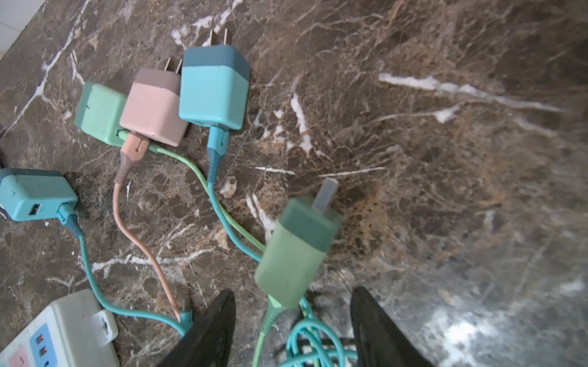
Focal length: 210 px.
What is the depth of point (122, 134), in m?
0.17
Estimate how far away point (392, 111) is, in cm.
12.1
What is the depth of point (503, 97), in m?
0.10
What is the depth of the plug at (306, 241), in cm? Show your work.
True size ≈ 2.7 cm
Edge pixels: (276, 226), (327, 252)
Size in the image = √((327 − 276)² + (252 − 226)²) = 57 px
Distance from the camera = focal length × true size ÷ size in the image = 210 × 2.7 ÷ 57 = 9.9 cm
